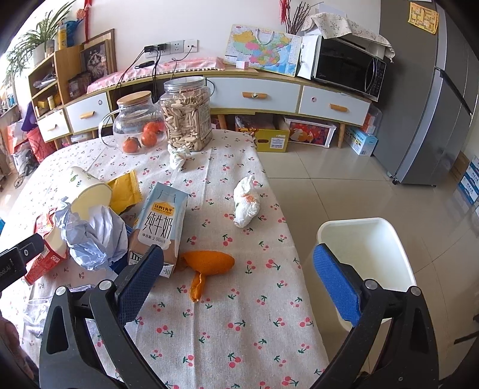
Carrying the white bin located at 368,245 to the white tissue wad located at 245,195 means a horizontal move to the left in the frame.
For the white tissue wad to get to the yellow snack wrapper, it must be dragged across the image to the left.
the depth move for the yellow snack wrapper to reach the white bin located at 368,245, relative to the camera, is farther
